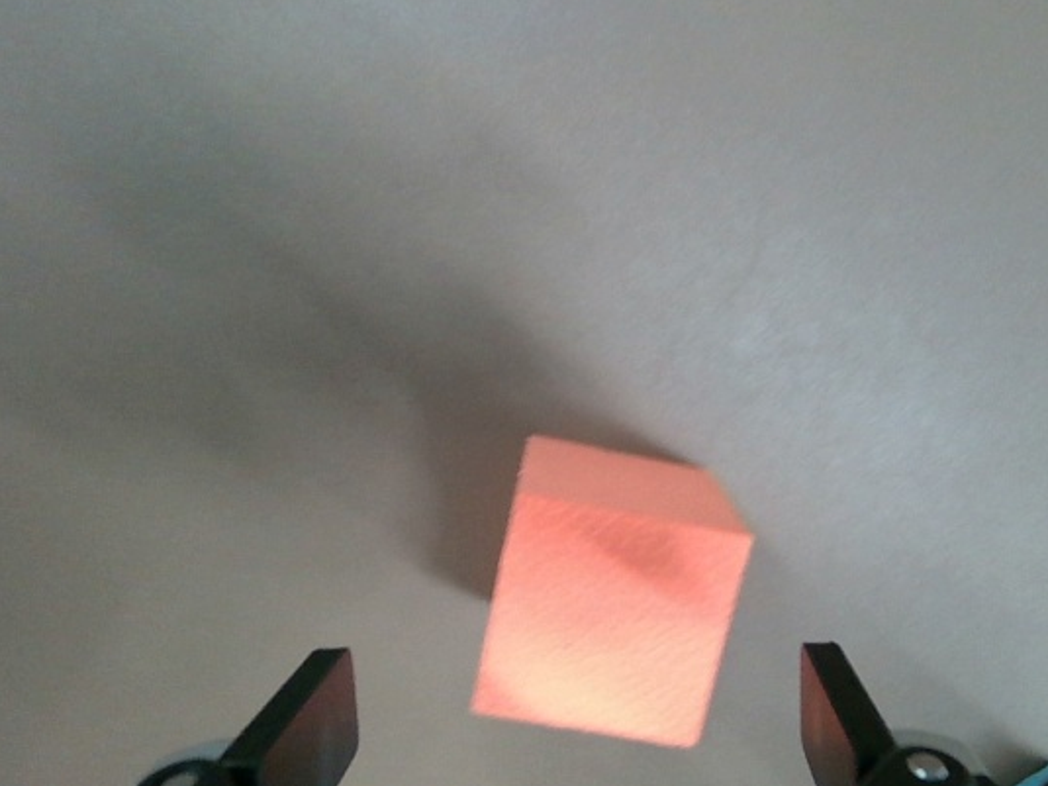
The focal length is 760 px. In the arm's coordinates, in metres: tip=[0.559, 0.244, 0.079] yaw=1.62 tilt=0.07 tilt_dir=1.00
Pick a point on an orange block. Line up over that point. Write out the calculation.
Orange block: at (627, 547)
Going straight down, the gripper lands at: (579, 606)
Gap right in the picture ≈ 0.013 m
Gap up in the picture ≈ 0.014 m
Picture right, in the arm's axes = (cos(yaw), sin(yaw)) = (cos(1.62), sin(1.62)) = (-0.049, 0.999)
Picture up, in the arm's axes = (-sin(yaw), cos(yaw)) = (-0.999, -0.049)
Move = gap right * picture right + gap up * picture up = 0.013 * (-0.049, 0.999) + 0.014 * (-0.999, -0.049) = (-0.015, 0.012) m
Target = tip + move = (0.559, 0.244) + (-0.015, 0.012) = (0.544, 0.256) m
Length of the move = sqrt((-0.015)^2 + 0.012^2) = 0.019 m
Lined up to begin with (within 0.02 m)? 0.019 < 0.02, so yes
